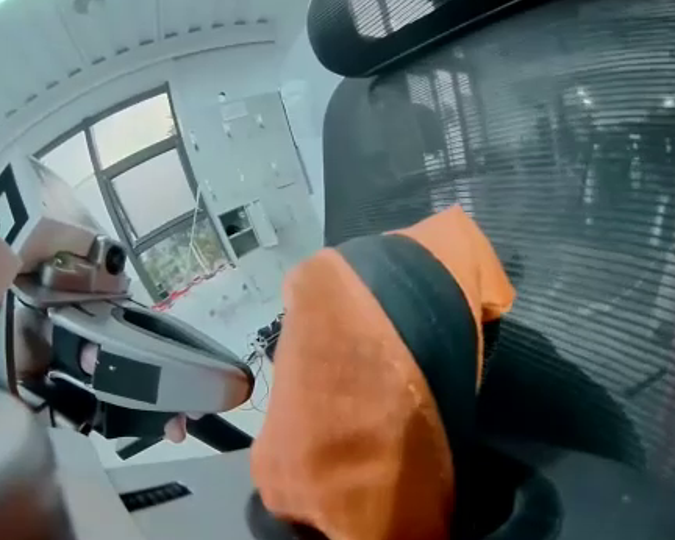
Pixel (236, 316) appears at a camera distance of 91 inches.
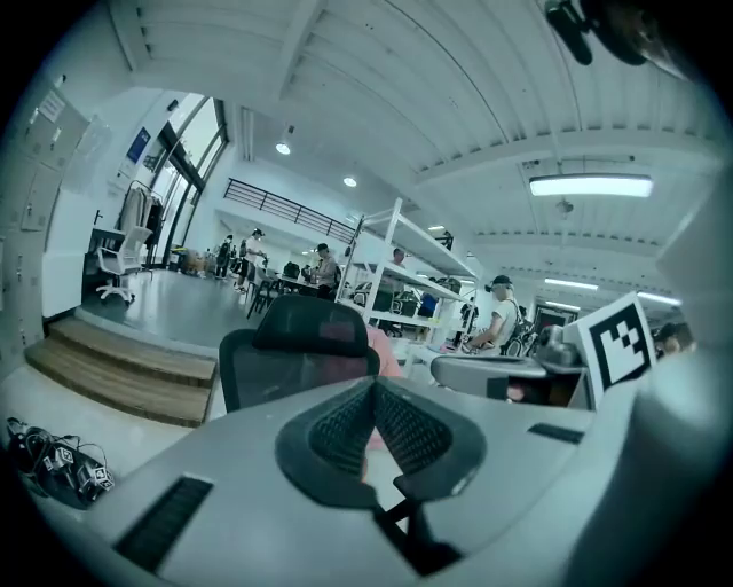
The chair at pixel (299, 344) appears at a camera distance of 19 inches.
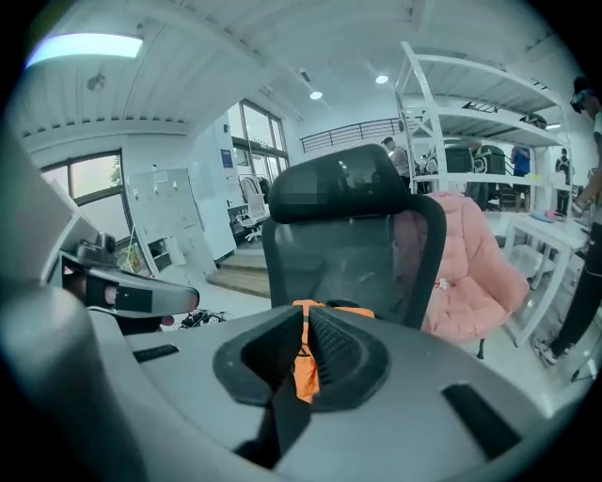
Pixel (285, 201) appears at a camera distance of 15 inches.
